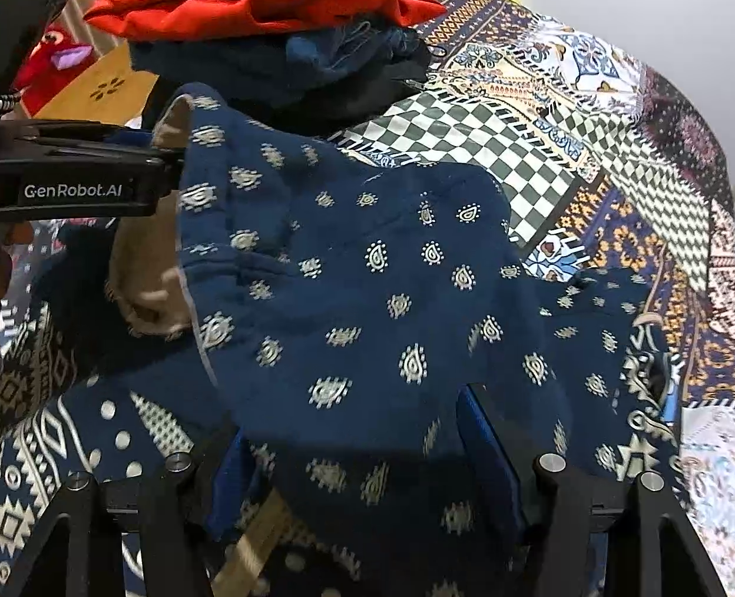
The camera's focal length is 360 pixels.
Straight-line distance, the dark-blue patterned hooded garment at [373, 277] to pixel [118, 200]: 9.5 centimetres.
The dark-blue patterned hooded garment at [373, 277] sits 13.2 centimetres from the camera.
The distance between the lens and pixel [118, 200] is 9.5 centimetres.
